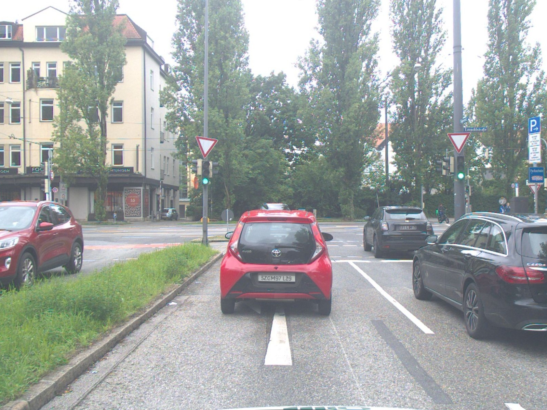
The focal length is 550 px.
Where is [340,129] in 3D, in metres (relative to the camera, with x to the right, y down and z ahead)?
(5.79, -6.24, 47.42)

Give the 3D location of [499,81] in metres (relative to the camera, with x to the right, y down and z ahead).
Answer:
(24.47, -12.74, 58.63)

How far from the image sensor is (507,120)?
5482cm

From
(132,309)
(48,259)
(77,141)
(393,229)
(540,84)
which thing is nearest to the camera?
(132,309)

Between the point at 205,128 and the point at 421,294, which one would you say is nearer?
the point at 421,294

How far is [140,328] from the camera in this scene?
6855 mm

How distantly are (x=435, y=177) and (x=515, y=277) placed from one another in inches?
2410

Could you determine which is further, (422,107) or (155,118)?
(155,118)

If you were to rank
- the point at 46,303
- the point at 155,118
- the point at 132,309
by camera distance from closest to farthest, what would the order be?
the point at 46,303 < the point at 132,309 < the point at 155,118

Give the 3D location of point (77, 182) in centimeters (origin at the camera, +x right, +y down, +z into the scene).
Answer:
(-2009, -218, 5771)

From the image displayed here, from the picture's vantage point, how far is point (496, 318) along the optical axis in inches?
236

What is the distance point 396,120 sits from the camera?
193ft

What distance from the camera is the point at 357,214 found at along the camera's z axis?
57.5 metres

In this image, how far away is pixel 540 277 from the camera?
5576mm

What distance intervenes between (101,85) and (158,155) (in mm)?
16839

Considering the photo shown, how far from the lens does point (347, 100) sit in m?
48.5

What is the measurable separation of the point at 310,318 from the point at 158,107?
6133cm

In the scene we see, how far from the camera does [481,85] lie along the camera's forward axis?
57.0 metres

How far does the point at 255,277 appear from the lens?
24.6 feet

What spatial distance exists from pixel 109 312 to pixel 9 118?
59670mm

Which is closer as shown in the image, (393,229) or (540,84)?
(393,229)

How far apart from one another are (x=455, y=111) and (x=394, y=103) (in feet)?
26.9

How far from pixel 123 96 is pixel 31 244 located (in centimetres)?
5089
